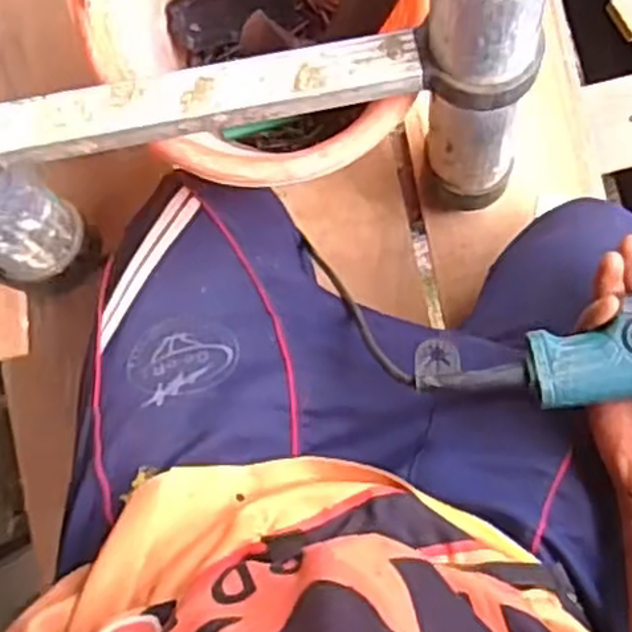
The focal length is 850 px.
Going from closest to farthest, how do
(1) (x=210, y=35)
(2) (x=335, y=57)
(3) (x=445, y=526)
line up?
1. (3) (x=445, y=526)
2. (2) (x=335, y=57)
3. (1) (x=210, y=35)

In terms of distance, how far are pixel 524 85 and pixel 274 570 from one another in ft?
1.155

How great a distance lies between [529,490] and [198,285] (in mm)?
273

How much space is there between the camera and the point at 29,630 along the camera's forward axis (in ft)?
1.638

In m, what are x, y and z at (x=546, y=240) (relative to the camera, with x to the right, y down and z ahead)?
(0.200, -0.065, 0.715)

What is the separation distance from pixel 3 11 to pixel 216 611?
661 millimetres

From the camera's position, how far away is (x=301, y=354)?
2.046 feet

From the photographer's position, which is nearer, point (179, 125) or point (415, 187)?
point (179, 125)

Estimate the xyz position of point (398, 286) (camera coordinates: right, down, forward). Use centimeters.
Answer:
(7.9, -2.8, 80.9)

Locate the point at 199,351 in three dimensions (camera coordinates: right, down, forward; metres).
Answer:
(-0.079, 0.023, 0.604)

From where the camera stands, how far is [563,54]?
2.615ft

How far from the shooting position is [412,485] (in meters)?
0.555

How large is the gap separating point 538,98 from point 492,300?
0.250 m

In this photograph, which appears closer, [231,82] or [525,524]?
[525,524]

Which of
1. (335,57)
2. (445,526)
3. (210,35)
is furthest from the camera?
(210,35)

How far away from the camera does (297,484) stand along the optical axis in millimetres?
568

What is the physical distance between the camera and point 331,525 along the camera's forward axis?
1.752ft

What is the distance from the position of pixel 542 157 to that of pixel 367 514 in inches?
17.07

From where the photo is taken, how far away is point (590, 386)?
0.510m

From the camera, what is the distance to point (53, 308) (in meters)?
0.816

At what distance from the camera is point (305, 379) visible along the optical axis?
61.6 centimetres

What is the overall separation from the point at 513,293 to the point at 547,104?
0.247 metres
